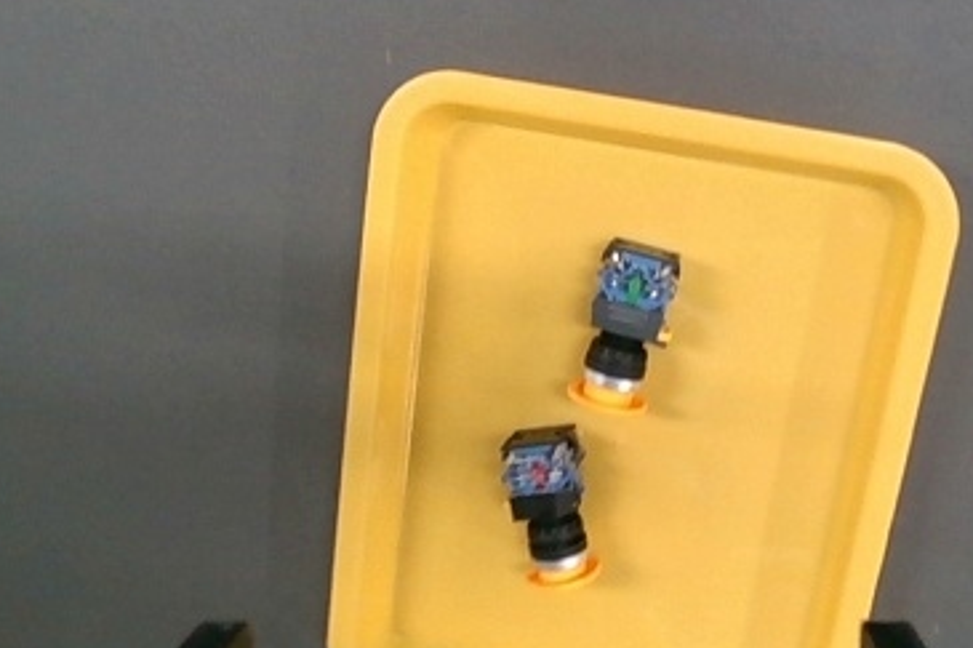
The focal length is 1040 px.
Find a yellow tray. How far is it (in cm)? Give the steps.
Pixel: (737, 516)
Edge pixels: (353, 384), (895, 482)
Apparent size = √((895 − 353)² + (482 − 384)²) = 551 px
True size ≈ 26.1 cm
Distance = focal length × true size / apparent size = 1040 × 26.1 / 551 = 49.3 cm
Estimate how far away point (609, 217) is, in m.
0.496
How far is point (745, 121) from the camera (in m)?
0.451
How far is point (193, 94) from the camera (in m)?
0.516
